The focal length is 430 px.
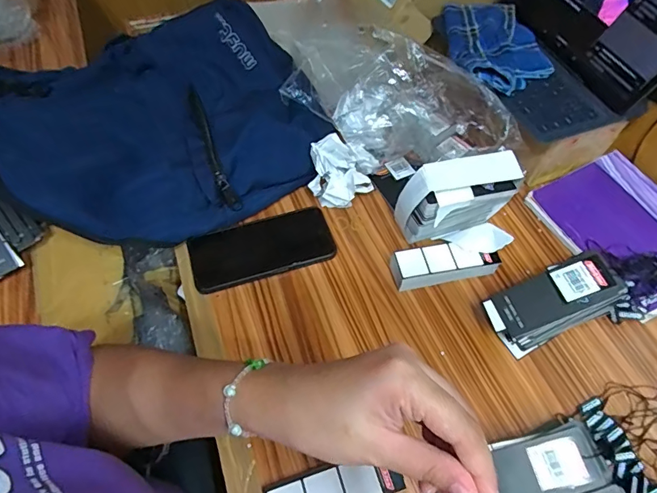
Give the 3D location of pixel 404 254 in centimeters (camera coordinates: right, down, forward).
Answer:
(8.8, 1.0, 49.8)

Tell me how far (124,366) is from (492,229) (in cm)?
39.3

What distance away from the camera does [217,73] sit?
62.0 cm

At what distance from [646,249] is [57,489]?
2.061ft

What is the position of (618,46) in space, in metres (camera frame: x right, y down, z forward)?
(0.352, -0.243, 0.521)

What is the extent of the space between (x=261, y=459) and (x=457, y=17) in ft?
2.025

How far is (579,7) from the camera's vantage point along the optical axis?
55.1cm

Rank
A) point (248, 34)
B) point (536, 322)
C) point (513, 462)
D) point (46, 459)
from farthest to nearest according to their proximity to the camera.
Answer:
point (248, 34), point (536, 322), point (513, 462), point (46, 459)

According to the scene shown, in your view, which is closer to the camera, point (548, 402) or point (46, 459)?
point (46, 459)

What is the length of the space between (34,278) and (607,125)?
2.357 ft

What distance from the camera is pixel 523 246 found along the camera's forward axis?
21.89 inches

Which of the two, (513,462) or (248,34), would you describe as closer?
(513,462)

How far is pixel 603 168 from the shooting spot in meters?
0.593

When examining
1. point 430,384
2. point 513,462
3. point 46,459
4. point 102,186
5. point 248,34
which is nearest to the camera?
point 430,384

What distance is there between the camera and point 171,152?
579mm

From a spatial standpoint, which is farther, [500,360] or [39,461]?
[500,360]

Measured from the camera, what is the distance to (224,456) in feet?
1.324

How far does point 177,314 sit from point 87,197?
20.5cm

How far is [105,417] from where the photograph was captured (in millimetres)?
307

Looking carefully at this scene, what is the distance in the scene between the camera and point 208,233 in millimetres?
524

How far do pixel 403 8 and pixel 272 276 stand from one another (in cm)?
42.5

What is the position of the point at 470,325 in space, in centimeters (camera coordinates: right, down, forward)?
(16.3, 9.1, 49.5)

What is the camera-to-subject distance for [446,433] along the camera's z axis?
20.2 centimetres
